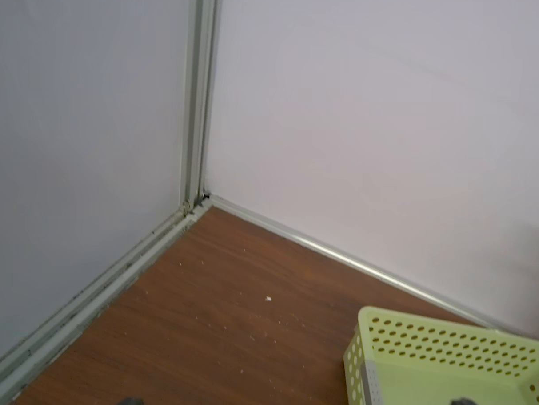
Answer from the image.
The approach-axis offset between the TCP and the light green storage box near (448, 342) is 22.6 centimeters.
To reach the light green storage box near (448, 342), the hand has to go right.
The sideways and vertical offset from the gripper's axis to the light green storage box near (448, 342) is 19.6 centimeters right and 21.2 centimeters down.
